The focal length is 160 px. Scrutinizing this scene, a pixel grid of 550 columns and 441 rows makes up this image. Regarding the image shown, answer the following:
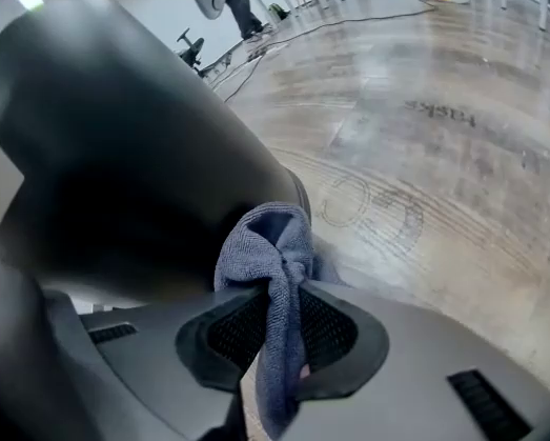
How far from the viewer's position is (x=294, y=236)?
0.363ft

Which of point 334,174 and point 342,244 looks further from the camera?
point 334,174

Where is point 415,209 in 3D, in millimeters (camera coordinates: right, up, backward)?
(136, 7, -122)

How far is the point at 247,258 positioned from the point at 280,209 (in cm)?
3.8

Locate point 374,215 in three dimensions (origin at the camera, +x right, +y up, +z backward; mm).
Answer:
(101, 4, -144)

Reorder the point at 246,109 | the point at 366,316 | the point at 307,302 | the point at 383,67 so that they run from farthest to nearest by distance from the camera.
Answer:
the point at 246,109 > the point at 383,67 > the point at 307,302 > the point at 366,316

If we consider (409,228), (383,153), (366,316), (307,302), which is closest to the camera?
(366,316)

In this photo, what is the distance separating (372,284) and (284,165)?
0.20 m

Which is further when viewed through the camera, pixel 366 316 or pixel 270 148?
pixel 270 148

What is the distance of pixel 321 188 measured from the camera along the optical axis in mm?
189

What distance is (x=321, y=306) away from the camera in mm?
81

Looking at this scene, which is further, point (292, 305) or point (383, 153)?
point (383, 153)

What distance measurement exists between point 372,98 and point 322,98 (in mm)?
98

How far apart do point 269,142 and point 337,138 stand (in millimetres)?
131

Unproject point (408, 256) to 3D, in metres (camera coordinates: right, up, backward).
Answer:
(0.120, -0.035, -0.117)

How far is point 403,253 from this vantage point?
0.12 meters

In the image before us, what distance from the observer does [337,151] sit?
0.19 meters

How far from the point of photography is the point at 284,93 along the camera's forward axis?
0.32 metres

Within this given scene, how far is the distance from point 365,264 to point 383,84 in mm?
285

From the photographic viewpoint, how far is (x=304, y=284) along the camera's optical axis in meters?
0.10

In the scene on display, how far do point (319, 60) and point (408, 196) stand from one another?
0.45 meters

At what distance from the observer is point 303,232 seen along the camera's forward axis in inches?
4.37

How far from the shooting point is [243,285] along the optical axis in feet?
0.34
